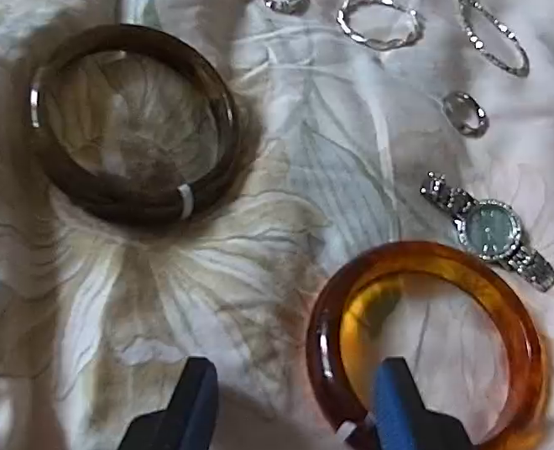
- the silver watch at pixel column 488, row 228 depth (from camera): 6.9 inches.
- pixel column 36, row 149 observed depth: 5.7 inches.
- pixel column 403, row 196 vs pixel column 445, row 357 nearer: Pixel column 445, row 357.
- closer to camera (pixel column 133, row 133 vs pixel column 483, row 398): Pixel column 483, row 398.
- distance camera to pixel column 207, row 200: 6.3 inches.
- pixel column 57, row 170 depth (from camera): 5.7 inches.
